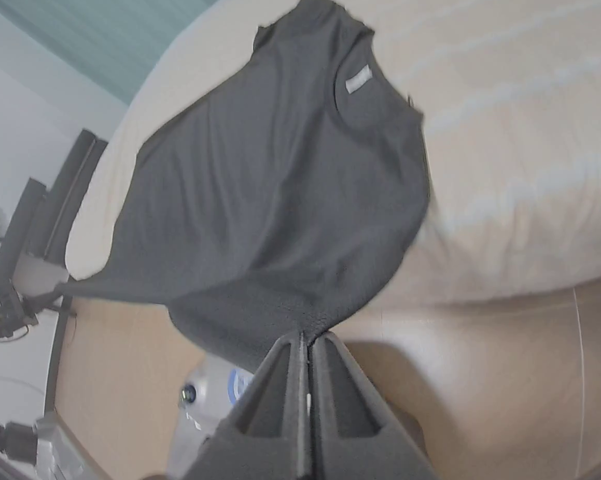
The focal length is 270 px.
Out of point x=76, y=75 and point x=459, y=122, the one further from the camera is point x=76, y=75.
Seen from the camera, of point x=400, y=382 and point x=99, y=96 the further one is point x=99, y=96.
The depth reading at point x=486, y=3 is 7 inches.
